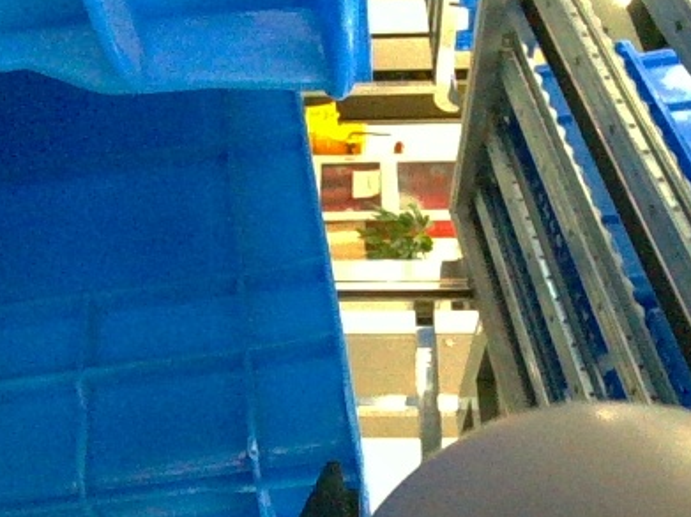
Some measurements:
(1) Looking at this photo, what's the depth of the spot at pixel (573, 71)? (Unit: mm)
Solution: 918
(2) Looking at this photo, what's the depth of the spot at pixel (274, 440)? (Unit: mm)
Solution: 197
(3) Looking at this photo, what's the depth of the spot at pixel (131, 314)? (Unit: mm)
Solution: 222
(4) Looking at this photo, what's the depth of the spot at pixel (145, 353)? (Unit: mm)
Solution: 214
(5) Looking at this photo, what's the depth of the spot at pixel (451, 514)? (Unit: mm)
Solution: 72
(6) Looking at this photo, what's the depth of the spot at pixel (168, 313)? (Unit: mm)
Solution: 223
